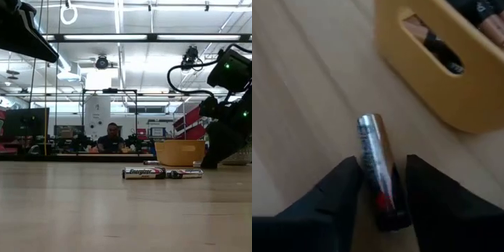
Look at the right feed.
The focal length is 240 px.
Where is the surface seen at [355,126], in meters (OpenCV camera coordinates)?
(-0.011, 0.000, 0.109)

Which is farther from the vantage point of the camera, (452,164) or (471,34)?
(452,164)

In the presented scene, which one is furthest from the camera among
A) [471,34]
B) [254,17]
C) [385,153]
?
[254,17]

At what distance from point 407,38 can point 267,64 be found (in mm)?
68

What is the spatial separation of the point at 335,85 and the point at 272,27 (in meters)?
0.048

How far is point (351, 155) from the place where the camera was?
4.10 inches

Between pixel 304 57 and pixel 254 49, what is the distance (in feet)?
0.086

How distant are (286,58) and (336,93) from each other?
32mm

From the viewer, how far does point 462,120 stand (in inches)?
4.20

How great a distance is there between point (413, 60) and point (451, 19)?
2.8cm

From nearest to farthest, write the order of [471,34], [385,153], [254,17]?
[471,34]
[385,153]
[254,17]

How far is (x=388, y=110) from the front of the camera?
114 mm

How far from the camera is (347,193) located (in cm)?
7.4

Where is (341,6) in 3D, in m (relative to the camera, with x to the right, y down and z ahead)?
(-0.021, -0.067, 0.129)

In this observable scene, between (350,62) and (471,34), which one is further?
(350,62)

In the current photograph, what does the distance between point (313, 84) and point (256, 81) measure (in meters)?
0.027

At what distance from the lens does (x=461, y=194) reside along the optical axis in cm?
7.1

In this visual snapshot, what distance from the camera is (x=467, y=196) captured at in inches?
2.75

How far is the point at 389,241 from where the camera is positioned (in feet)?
0.304

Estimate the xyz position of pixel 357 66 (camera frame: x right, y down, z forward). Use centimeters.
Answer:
(-1.1, -3.0, 11.9)

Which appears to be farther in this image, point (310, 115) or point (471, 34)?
point (310, 115)

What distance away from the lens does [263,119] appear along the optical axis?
0.103 m

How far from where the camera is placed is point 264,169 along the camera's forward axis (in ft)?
0.316
